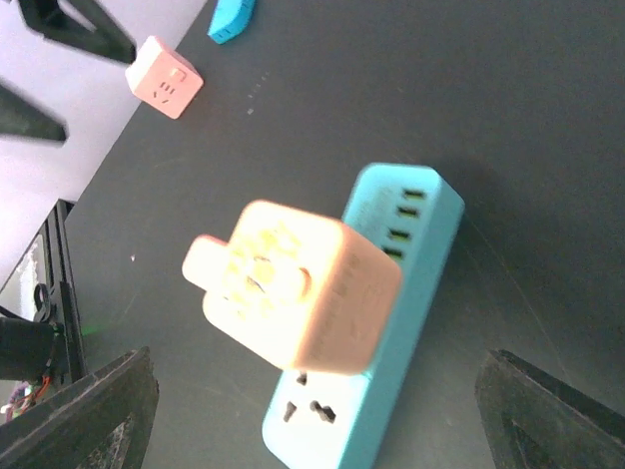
In this image, the depth of the point at [413, 100] is roughly 0.25 m.
Between the point at [251, 356] and the point at [249, 196], the lens is nearest to the point at [251, 356].
The direct distance between the point at [516, 178] and the point at [413, 100] works out to 0.09 m.
The point at [432, 12] has a depth from the camera of 0.27 m.
In the comparison between the point at [224, 365] and the point at [278, 409], the closer to the camera is the point at [278, 409].
The distance from the camera to the point at [516, 178] is 0.19 m.
